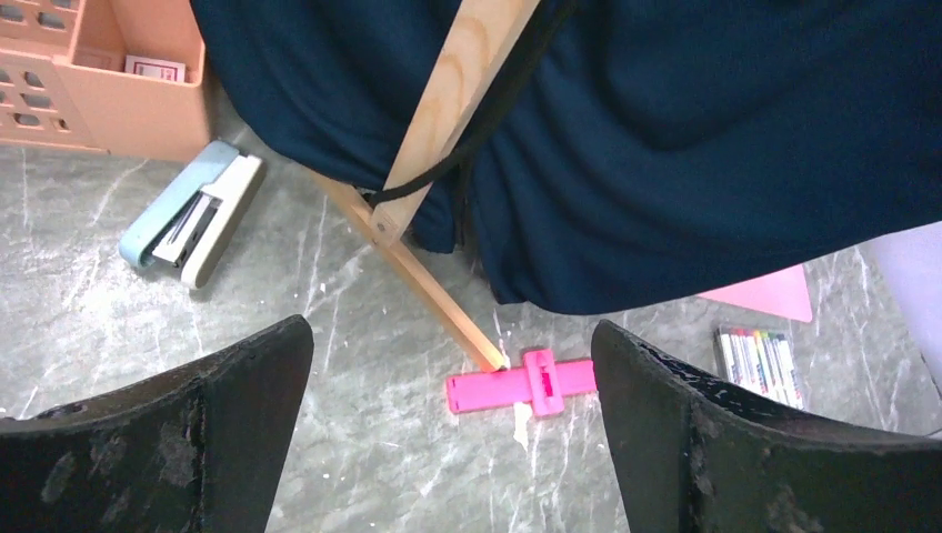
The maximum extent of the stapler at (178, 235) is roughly 9 cm.
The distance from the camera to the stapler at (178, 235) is 31 cm.
